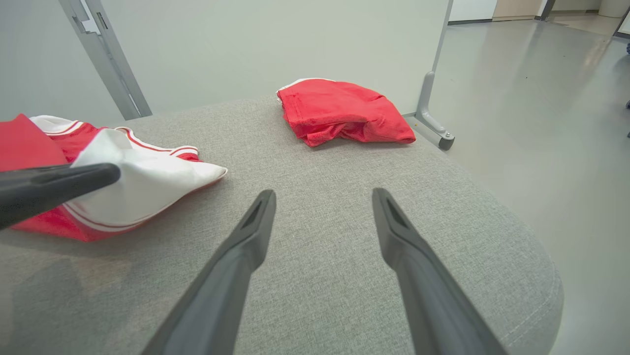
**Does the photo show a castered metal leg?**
yes

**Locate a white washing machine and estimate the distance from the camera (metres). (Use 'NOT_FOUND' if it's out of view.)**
NOT_FOUND

